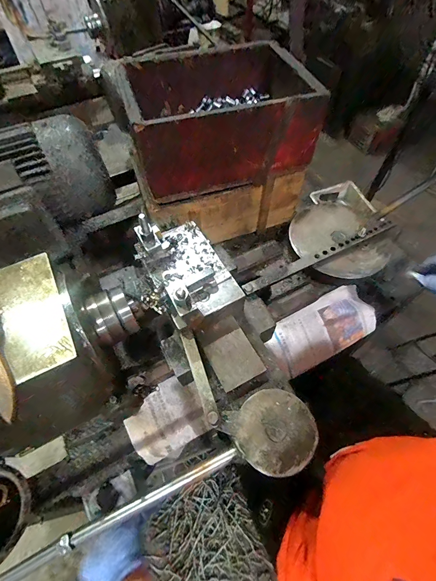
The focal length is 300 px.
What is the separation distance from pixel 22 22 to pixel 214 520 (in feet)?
9.685

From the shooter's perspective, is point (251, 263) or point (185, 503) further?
point (185, 503)

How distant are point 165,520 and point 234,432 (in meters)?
0.912

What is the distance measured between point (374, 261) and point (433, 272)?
0.092 meters

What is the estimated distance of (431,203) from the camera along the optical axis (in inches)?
69.46

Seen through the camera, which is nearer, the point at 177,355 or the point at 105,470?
the point at 177,355

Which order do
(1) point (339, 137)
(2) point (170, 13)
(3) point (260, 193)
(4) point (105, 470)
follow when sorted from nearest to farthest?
(4) point (105, 470) < (3) point (260, 193) < (2) point (170, 13) < (1) point (339, 137)

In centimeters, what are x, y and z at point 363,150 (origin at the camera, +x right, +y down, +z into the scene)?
(117.1, -112.7, 238.3)

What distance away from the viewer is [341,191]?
0.812 m

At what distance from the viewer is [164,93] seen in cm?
62.3

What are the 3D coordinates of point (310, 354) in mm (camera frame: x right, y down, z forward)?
(189, 131, 604)

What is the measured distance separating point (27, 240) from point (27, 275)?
0.720ft

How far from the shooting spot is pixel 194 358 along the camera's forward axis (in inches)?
16.54

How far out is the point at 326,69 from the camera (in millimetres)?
1997

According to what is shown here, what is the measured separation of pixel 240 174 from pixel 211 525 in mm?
1109

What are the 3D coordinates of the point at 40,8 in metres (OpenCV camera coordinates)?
(-1.128, -1.791, 1.876)

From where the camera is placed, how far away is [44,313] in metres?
0.326

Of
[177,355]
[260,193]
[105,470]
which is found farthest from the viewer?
[260,193]

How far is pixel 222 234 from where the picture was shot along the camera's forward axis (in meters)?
0.720

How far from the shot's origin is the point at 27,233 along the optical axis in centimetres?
51.6

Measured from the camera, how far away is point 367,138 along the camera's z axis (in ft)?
7.430

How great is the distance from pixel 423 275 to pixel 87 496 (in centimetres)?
69.9
